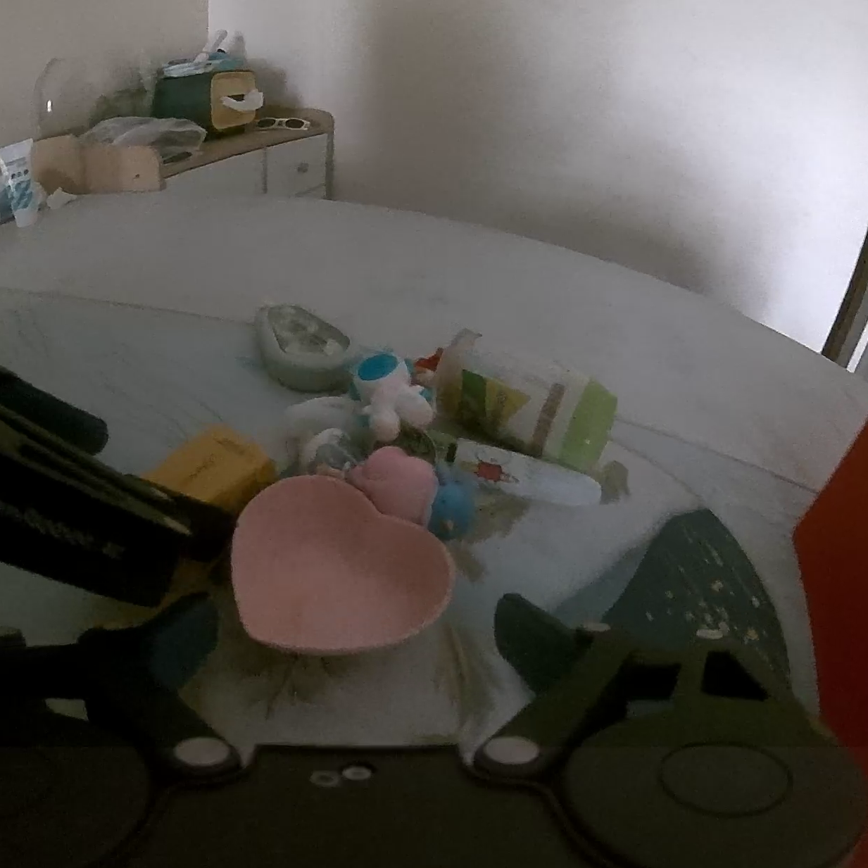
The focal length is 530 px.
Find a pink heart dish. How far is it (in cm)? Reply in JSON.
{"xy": [328, 574], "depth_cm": 15.4}
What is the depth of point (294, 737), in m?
0.133
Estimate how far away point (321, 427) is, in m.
0.212
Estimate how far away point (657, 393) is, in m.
0.271
